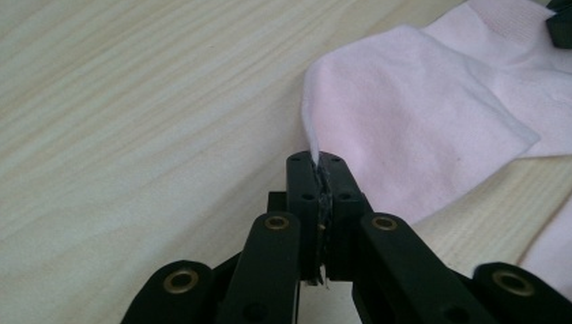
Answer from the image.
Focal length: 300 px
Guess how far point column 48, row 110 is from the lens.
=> around 12.8 centimeters
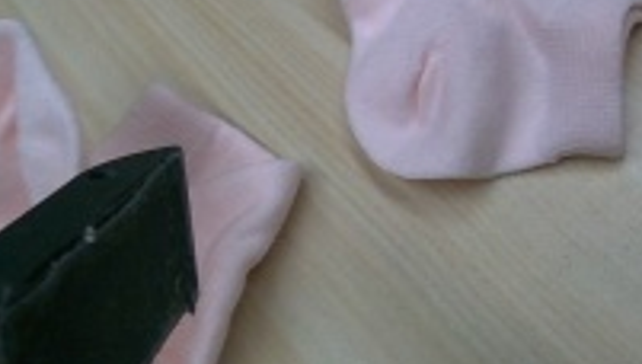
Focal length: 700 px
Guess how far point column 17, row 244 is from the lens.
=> around 7.5 centimeters
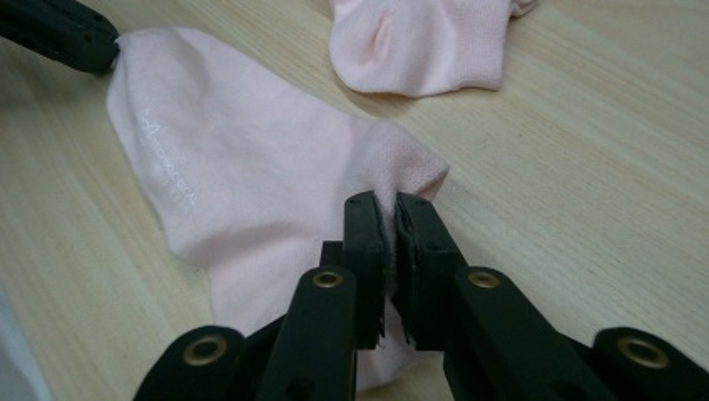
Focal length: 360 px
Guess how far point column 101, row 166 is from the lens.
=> around 15.4 centimeters
